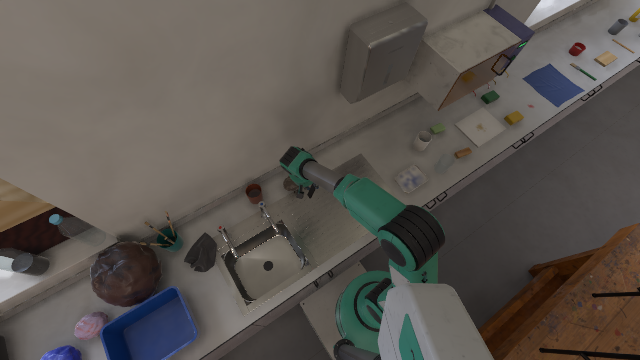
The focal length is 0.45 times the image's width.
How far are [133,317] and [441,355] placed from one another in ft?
4.431

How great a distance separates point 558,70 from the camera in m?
2.149

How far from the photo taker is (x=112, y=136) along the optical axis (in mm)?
885

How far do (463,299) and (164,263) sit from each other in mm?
2074

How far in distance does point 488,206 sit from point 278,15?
2.475 metres

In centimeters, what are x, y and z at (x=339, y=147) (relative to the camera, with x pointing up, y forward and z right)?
(19.0, 175.0, 11.4)

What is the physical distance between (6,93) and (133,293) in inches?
32.84

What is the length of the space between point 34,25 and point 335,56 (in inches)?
34.61

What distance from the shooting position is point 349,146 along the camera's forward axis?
5.765 feet

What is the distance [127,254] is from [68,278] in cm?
36.4

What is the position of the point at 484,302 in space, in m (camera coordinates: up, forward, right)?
(-0.927, 2.264, 1.244)

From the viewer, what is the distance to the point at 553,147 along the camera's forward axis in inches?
116.54

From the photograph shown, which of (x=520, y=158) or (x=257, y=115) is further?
(x=520, y=158)

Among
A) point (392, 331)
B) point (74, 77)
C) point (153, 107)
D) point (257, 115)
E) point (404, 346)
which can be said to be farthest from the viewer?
point (257, 115)

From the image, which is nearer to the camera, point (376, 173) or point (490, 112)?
point (376, 173)

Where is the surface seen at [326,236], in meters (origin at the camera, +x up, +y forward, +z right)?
(-0.283, 1.500, 0.033)

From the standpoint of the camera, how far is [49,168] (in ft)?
2.783

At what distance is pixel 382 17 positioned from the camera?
1114mm

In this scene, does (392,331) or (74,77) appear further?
(74,77)

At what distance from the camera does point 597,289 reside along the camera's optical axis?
5.115 ft

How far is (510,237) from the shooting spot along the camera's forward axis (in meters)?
2.511

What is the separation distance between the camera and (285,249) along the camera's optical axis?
1.608 m

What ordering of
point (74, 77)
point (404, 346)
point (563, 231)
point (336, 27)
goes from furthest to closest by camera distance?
point (563, 231) > point (336, 27) > point (74, 77) > point (404, 346)
